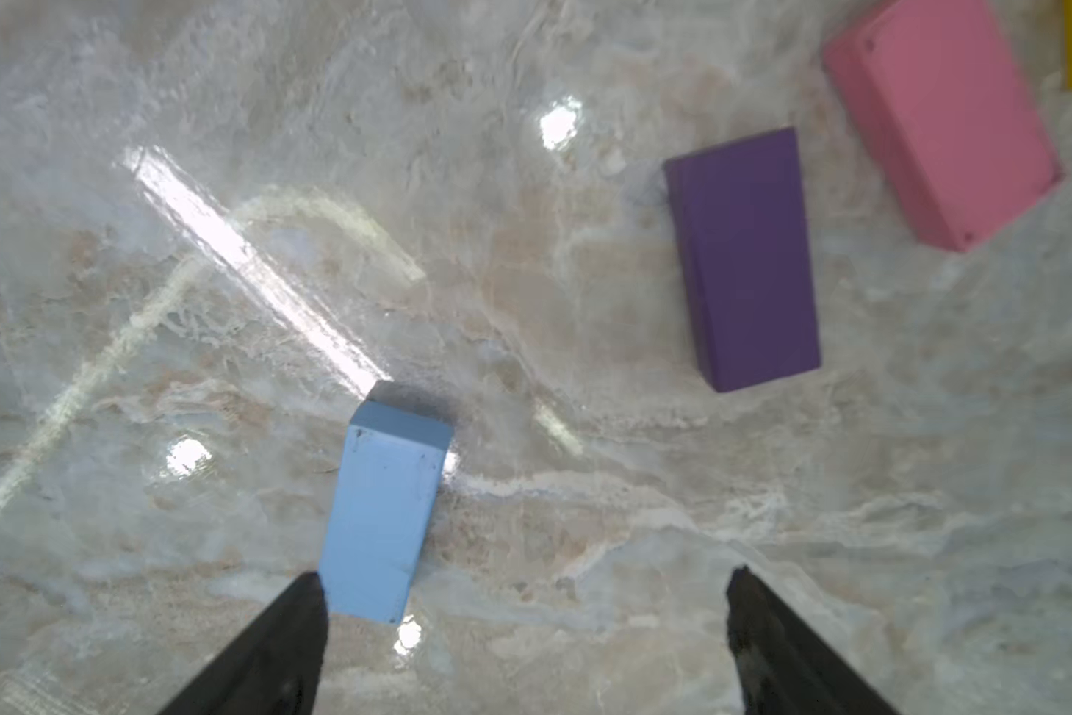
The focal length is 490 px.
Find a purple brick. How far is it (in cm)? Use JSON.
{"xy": [735, 186], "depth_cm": 12.6}
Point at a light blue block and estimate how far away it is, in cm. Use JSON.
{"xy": [397, 443], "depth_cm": 14.2}
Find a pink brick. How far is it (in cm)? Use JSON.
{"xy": [926, 73], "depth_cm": 12.1}
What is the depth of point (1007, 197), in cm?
12.8
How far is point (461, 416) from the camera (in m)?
0.16
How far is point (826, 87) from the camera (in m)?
0.13
